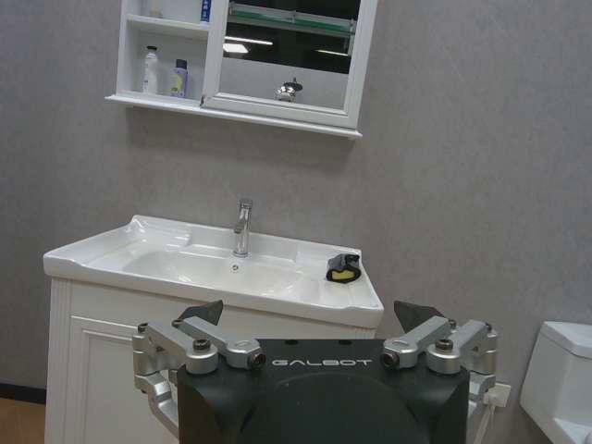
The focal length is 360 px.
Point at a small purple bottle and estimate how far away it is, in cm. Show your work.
Position in the image: (179, 73)
Endpoints: (178, 96), (181, 59)
Size in pixels = sqrt((181 - 178)^2 + (96 - 59)^2) = 37 px
Physical size: about 11.5 cm
Distance from the camera = focal length * physical size / size in pixels = 360 * 11.5 / 37 = 111.9 cm
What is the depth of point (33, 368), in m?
1.428
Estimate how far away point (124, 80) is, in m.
1.122
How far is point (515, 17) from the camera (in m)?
1.097
